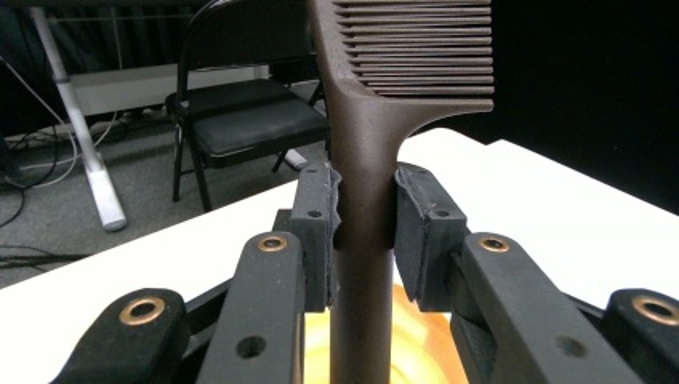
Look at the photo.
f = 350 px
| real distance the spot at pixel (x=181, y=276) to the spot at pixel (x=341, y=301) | 226 millimetres. |
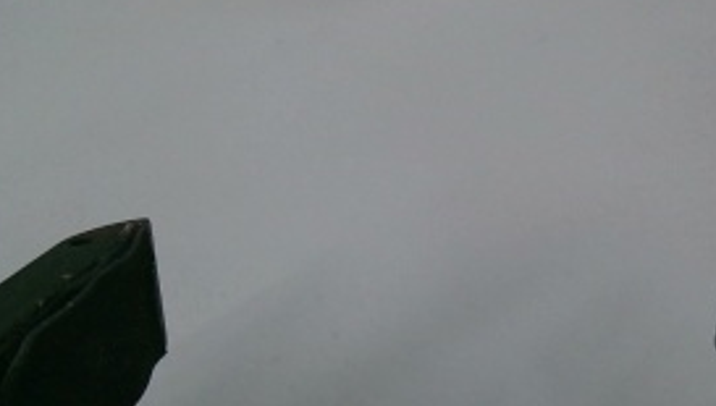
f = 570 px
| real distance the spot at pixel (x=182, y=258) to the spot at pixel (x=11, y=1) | 185 millimetres. |
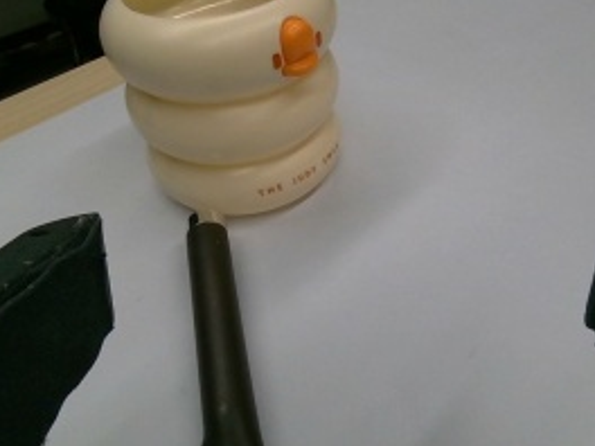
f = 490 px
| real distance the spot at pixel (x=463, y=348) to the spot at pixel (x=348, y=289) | 53 millimetres. |
